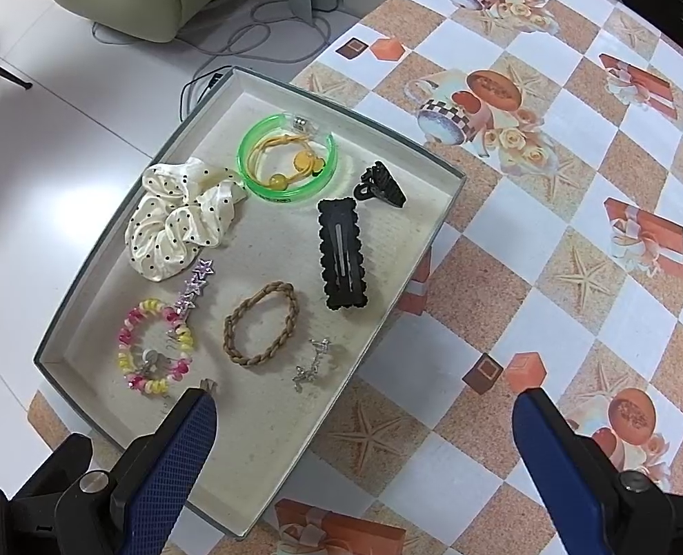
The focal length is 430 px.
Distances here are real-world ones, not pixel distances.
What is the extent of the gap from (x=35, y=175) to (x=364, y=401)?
1291mm

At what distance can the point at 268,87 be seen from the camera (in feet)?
1.064

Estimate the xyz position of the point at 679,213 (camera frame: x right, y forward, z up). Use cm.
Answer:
(31.9, 30.5, 6.2)

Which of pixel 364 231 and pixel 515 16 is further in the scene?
pixel 515 16

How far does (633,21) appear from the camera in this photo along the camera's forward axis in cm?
35.4

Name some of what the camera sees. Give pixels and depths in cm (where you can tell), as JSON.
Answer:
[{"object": "pink-yellow bead bracelet", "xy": [155, 346]}, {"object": "checked orange-and-white tablecloth", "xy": [581, 253], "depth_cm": 30.3}, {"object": "braided brown band", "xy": [262, 323]}, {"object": "green bangle", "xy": [288, 163]}, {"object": "shallow beige tray", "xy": [99, 287], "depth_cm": 31.2}, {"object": "dotted cream scrunchie", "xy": [181, 218], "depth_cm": 28.3}]

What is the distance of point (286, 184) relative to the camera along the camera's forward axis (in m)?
0.318

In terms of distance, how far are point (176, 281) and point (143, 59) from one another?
116.0 centimetres

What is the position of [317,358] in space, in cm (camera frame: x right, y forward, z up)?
(-1.7, 29.1, -5.6)

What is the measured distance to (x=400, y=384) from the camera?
29.0 cm

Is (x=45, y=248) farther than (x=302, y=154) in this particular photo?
Yes

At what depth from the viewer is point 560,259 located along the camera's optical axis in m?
0.303

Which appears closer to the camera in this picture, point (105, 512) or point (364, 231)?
point (105, 512)

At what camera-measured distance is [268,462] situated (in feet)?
0.913

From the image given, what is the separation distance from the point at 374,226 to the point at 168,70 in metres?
1.098

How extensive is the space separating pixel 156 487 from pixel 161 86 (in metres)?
1.253

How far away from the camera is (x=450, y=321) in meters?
0.298

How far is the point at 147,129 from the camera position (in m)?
1.035
